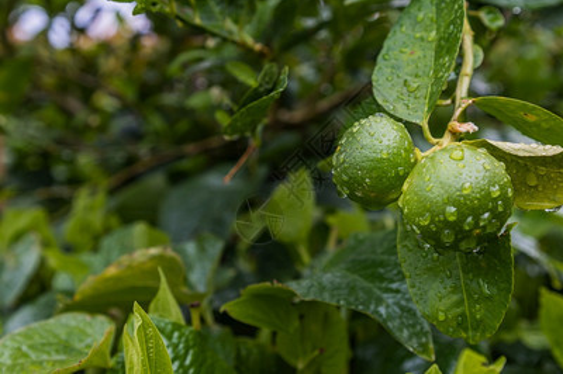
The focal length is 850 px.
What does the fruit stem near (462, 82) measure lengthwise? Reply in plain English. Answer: The longest measurement of the fruit stem near (462, 82) is around 0.055 metres.
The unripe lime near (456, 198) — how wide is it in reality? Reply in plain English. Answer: To grasp the unripe lime near (456, 198), the gripper must open about 0.043 metres.
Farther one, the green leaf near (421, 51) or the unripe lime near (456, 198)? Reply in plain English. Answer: Out of the green leaf near (421, 51) and the unripe lime near (456, 198), the one further from the camera is the green leaf.
